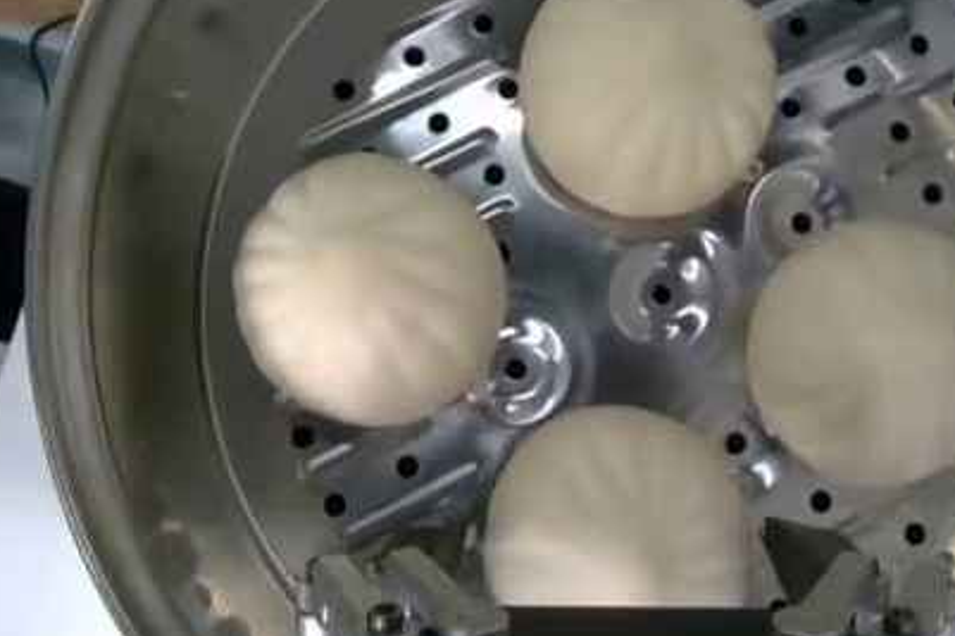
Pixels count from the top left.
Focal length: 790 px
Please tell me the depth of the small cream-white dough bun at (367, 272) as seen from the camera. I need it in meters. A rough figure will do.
around 0.20 meters
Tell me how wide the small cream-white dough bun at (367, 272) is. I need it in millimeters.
around 70 millimeters
